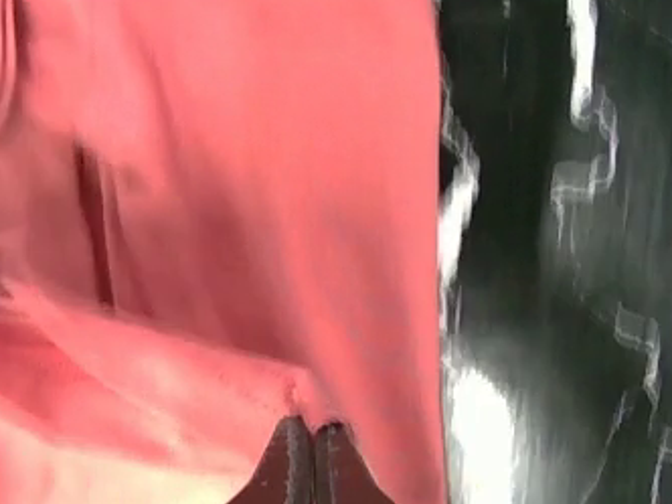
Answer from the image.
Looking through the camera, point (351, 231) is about 22.3 centimetres away.
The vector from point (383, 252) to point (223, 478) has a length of 7.6 centimetres.
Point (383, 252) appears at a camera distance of 22.4 centimetres.
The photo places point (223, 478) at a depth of 20.1 centimetres.
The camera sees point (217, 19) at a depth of 21.8 centimetres.
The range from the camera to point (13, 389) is 21.3 centimetres.
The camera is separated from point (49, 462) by 20.8 centimetres.
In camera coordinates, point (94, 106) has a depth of 22.8 centimetres.
